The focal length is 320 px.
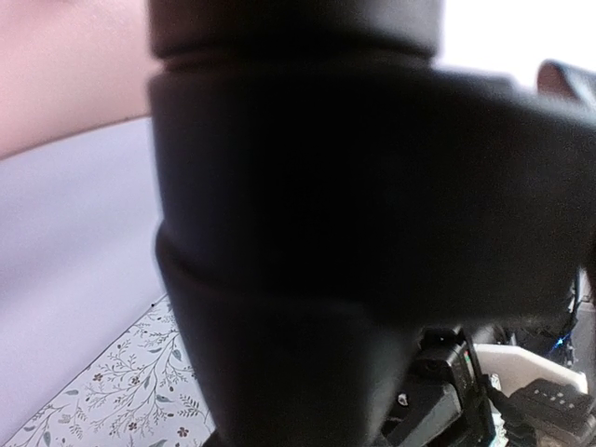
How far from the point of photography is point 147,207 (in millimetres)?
586

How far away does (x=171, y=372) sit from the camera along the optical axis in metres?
0.46

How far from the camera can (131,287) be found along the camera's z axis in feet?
1.85

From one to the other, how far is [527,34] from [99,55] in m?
0.77

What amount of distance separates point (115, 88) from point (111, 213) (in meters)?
0.22

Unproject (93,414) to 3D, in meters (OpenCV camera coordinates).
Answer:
(-0.317, 0.308, 0.364)

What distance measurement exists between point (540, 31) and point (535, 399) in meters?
0.65

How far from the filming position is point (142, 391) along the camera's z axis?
1.384 ft

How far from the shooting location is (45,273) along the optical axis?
377 millimetres

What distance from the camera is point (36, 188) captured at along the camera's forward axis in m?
0.35

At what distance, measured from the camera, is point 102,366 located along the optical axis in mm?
454

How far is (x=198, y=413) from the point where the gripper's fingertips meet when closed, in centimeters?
41.4

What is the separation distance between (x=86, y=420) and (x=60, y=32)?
1.935ft

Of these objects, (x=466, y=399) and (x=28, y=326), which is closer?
(x=466, y=399)

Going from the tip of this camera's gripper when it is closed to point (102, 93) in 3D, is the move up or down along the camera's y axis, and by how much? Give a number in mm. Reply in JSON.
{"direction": "up", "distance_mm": 259}

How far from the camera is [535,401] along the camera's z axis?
0.09 m

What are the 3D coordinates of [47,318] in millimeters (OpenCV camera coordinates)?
(-394, 157, 381)

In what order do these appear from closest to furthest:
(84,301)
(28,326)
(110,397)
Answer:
(28,326), (110,397), (84,301)

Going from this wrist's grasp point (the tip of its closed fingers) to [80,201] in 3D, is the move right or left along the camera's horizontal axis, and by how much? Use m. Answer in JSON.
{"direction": "left", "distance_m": 0.346}

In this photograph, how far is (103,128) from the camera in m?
0.45

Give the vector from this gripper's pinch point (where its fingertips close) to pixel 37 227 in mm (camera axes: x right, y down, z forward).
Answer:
(-377, -39, 266)

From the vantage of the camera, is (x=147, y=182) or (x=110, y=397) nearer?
(x=110, y=397)

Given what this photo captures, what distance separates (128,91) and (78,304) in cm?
38.1

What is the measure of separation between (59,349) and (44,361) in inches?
1.43

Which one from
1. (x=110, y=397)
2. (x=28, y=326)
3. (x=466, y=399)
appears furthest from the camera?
(x=110, y=397)

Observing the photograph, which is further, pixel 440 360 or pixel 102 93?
pixel 102 93

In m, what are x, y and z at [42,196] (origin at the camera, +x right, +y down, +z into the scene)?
(-0.369, -0.032, 0.362)
